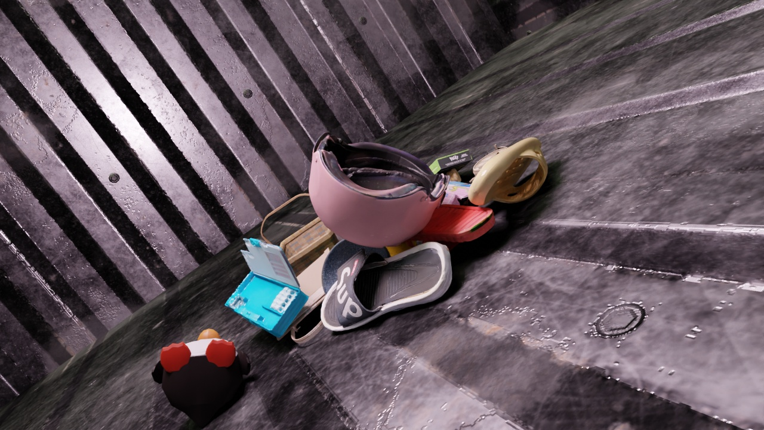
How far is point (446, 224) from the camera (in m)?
0.903
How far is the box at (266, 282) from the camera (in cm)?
106.1
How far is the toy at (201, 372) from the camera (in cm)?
97.6
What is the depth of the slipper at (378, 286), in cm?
85.4
